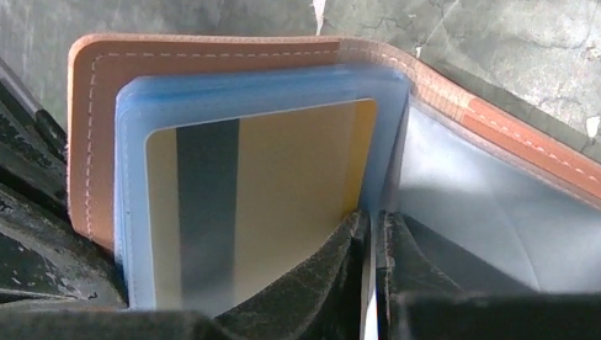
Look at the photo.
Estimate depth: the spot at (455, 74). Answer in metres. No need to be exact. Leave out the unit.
0.12
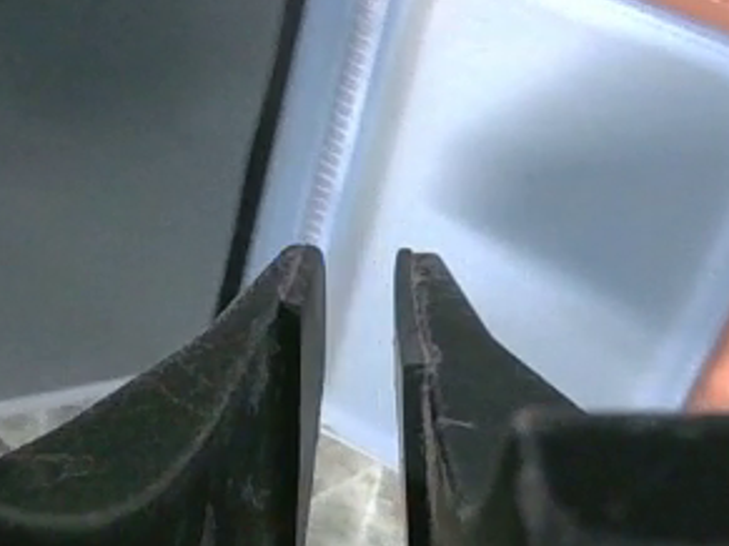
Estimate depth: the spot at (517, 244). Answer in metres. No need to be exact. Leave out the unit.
0.18
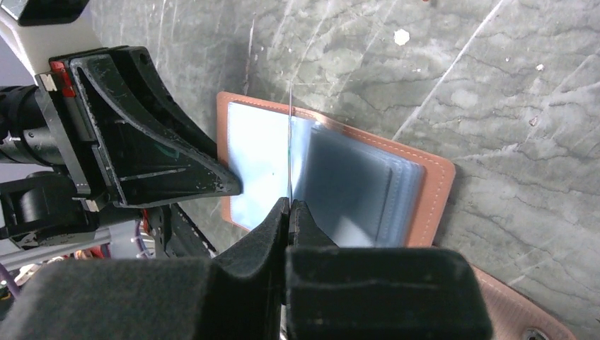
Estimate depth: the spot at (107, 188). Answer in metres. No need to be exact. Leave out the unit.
0.21
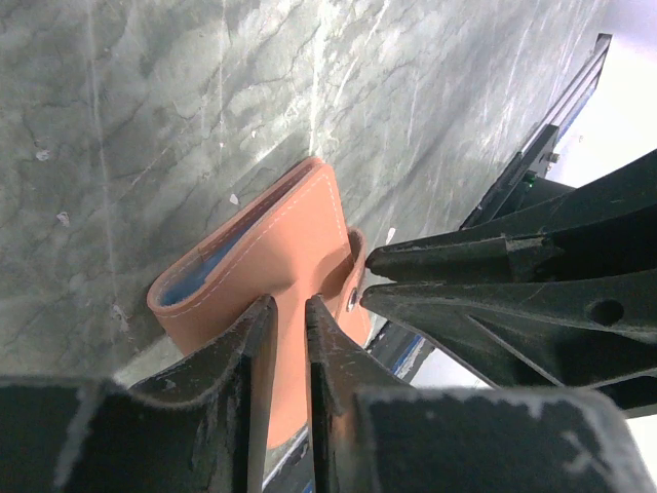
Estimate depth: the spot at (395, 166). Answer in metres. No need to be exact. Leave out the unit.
0.22
